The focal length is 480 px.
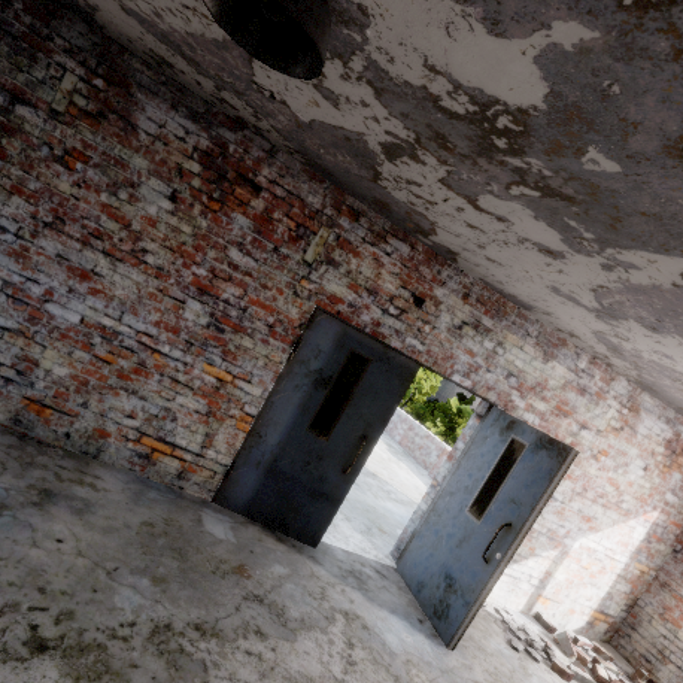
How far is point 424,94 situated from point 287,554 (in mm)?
3899

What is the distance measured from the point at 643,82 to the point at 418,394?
47.7 m

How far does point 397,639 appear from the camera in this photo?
4025 mm

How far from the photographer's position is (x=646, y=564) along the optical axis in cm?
669

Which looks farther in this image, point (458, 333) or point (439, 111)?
point (458, 333)

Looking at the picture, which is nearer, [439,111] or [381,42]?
[381,42]

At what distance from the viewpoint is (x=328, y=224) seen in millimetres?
4411

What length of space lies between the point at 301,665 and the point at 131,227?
11.7ft

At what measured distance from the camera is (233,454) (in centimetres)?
455

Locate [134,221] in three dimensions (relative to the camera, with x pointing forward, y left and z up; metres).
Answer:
(3.90, 1.72, 0.98)

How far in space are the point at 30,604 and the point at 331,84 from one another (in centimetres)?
321

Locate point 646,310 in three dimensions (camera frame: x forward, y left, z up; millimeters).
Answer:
(3390, -2041, 192)

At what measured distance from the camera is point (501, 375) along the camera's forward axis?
5.33m

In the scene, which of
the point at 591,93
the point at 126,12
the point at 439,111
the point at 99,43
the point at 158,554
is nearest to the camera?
the point at 591,93

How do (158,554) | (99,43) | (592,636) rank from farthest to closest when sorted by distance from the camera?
1. (592,636)
2. (99,43)
3. (158,554)

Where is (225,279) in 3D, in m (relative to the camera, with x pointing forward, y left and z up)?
(4.22, 1.04, 0.54)

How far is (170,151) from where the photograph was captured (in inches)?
153

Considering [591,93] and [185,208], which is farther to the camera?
[185,208]

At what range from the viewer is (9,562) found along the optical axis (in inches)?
102

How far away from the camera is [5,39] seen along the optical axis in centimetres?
342

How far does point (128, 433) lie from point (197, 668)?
7.28 feet

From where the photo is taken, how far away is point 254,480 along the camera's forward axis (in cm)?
461

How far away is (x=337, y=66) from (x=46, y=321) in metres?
3.06
